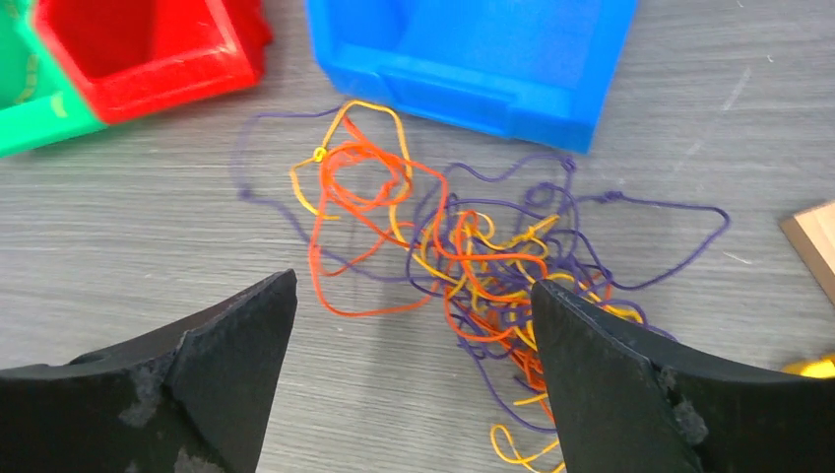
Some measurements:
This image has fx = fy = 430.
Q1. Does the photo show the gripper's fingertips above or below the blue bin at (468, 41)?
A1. below

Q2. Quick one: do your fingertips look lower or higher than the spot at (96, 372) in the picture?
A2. higher

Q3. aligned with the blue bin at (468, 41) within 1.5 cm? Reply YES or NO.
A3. NO

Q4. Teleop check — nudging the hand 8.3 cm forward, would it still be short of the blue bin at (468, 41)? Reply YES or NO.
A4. YES

